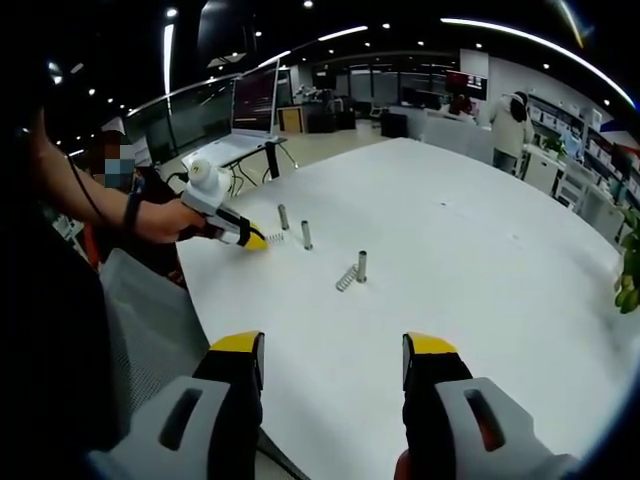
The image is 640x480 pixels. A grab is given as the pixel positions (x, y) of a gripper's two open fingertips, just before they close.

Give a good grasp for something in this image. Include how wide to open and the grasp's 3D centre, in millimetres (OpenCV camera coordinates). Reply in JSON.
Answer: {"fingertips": [[356, 256], [361, 282]], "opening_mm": 53, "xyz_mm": [46, 37, 316]}

